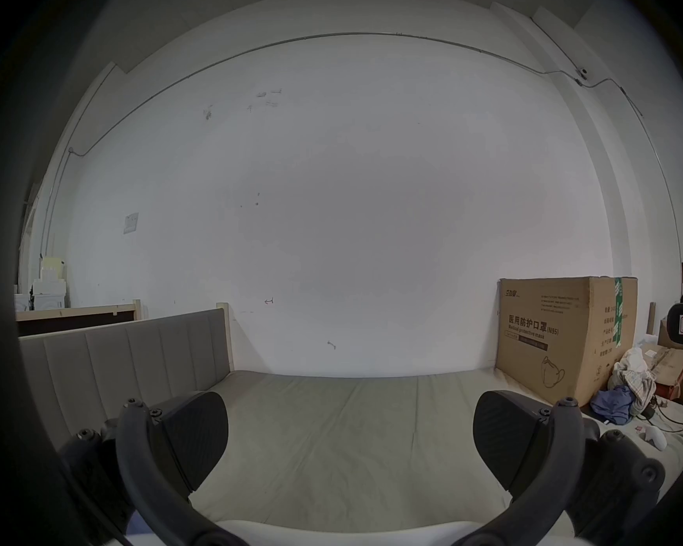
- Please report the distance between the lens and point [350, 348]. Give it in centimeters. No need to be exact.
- 108 centimeters.
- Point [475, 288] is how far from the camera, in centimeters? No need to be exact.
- 104 centimeters.
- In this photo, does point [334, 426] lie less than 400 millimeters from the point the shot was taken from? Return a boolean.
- False
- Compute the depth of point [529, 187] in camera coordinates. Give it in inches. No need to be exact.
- 40 inches.
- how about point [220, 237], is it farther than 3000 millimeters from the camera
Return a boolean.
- False
